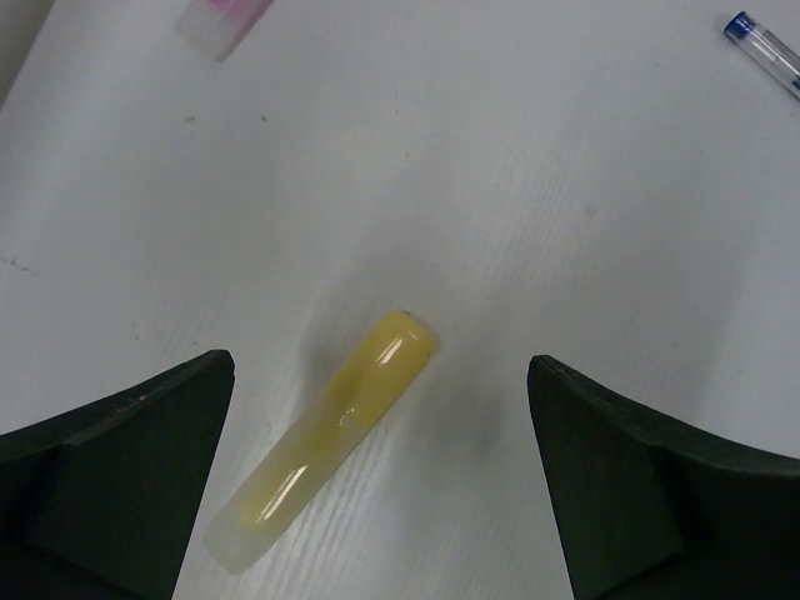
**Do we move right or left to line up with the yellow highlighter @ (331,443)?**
left

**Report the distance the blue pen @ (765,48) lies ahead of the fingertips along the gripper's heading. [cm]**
11.8cm

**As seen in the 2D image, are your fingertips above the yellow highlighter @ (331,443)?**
yes

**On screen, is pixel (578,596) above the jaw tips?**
no

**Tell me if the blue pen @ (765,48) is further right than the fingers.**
yes

